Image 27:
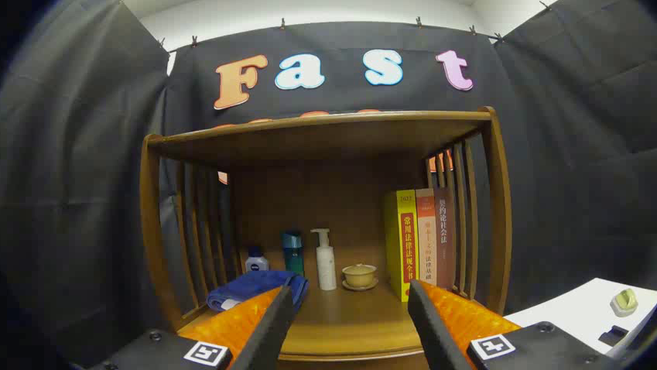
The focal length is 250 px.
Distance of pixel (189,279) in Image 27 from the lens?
46.5 cm

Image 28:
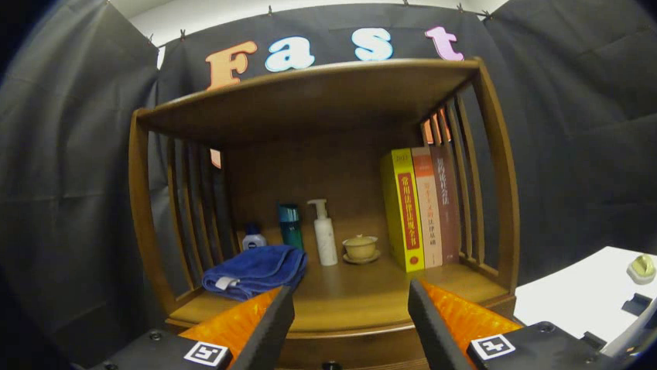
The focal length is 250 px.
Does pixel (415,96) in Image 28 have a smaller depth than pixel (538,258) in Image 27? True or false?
True

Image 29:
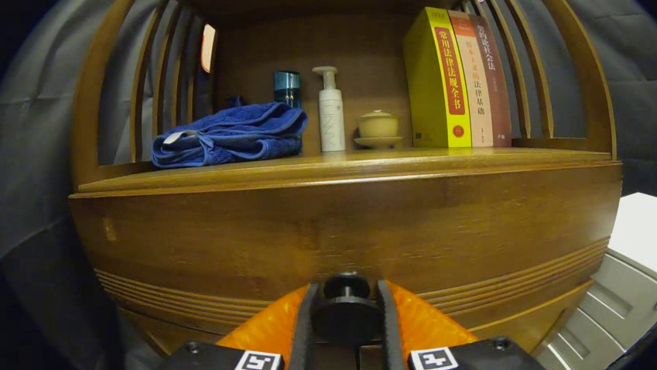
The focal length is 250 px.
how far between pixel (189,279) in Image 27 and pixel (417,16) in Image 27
198.8 cm

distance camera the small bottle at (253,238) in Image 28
66.3 cm

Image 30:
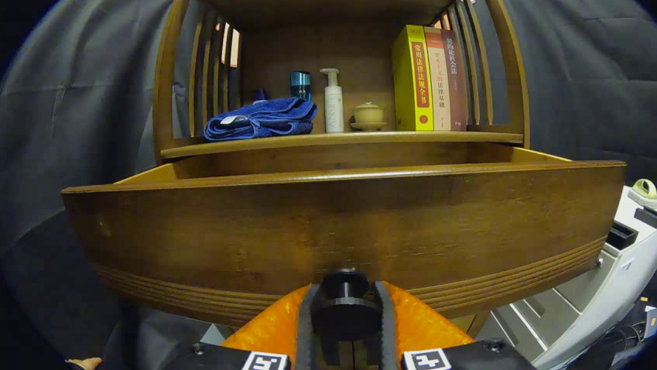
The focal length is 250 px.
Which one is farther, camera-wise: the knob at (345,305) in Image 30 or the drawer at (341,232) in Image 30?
The drawer

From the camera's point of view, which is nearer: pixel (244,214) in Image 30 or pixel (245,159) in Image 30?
Pixel (244,214) in Image 30

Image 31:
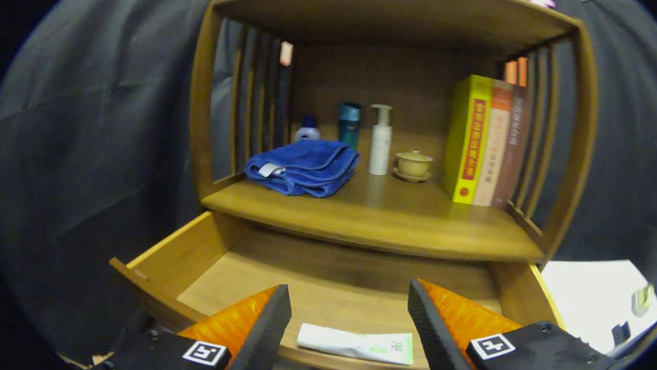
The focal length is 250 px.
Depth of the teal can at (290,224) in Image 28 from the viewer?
65.0 cm

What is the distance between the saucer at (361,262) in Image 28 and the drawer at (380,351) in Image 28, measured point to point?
31.4 cm

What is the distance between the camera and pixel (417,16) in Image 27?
129.0 cm

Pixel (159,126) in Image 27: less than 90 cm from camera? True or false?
False

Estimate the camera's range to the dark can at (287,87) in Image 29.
46.8 cm

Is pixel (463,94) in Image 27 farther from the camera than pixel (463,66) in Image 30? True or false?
True

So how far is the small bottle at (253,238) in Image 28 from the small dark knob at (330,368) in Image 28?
45.1 cm

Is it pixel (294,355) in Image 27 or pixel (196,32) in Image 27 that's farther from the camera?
Pixel (196,32) in Image 27

